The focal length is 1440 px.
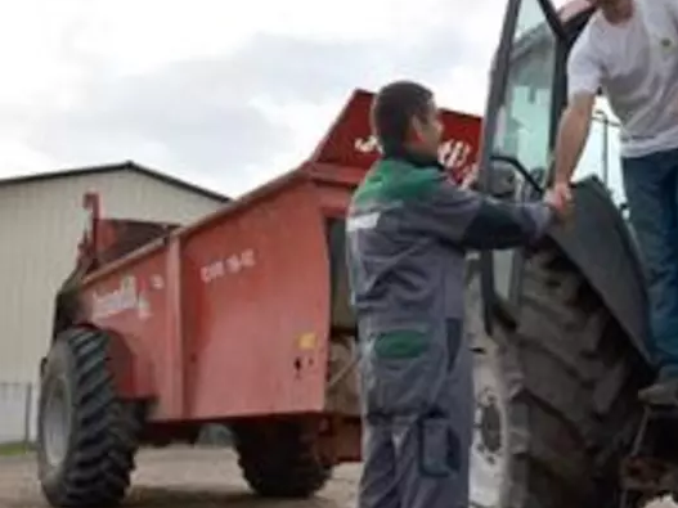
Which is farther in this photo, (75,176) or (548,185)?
(75,176)

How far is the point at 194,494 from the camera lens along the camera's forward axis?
483 inches

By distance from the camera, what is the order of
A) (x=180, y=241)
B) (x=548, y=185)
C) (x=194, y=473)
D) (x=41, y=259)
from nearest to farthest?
(x=548, y=185)
(x=180, y=241)
(x=194, y=473)
(x=41, y=259)

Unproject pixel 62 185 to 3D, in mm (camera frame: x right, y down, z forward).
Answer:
(-5767, -1422, 30113)

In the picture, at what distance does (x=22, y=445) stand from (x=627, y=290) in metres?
23.7

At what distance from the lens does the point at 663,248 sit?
172 inches

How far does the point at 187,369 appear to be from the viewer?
963 cm

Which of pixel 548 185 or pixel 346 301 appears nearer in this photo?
pixel 548 185

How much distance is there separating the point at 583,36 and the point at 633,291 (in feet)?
2.73

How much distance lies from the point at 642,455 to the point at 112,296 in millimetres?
7224

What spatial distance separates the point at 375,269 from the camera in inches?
165

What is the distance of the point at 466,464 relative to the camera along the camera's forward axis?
4.00m

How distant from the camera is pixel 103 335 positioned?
35.0 feet

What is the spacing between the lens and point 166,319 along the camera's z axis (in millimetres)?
9894

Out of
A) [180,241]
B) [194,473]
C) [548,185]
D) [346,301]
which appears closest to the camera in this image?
[548,185]

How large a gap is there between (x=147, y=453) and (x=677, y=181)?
16095mm

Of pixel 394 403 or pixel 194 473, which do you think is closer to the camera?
pixel 394 403

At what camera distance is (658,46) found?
4.33 m

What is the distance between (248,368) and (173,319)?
116 centimetres

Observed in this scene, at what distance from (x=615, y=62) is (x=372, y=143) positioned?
4.21 m

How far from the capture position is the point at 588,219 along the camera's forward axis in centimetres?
482

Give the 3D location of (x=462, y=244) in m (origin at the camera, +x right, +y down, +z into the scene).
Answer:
(0.35, -0.03, 4.11)

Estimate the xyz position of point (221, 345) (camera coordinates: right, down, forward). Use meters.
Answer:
(-0.74, 0.58, 9.15)
